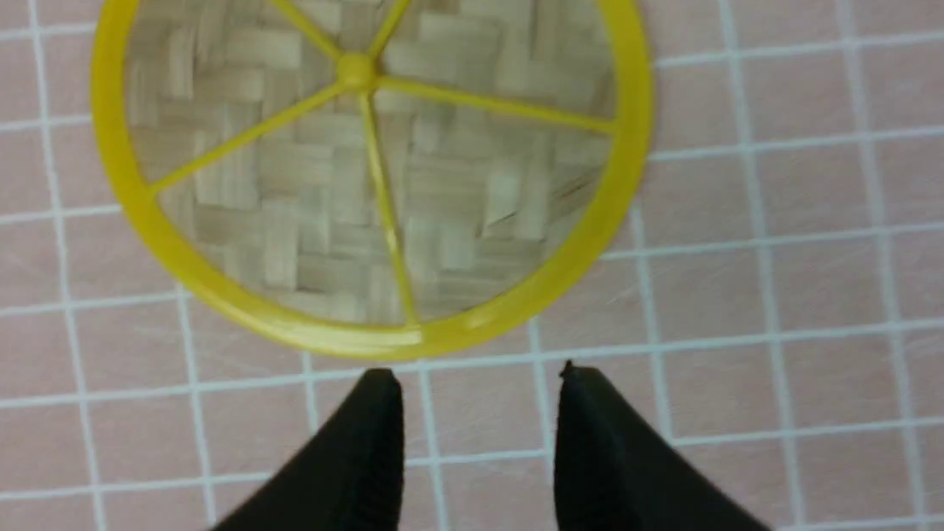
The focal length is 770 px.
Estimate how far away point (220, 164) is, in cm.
28.8
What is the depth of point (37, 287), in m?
0.32
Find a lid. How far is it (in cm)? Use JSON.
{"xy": [359, 173], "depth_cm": 28.1}
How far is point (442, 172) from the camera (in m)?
0.28
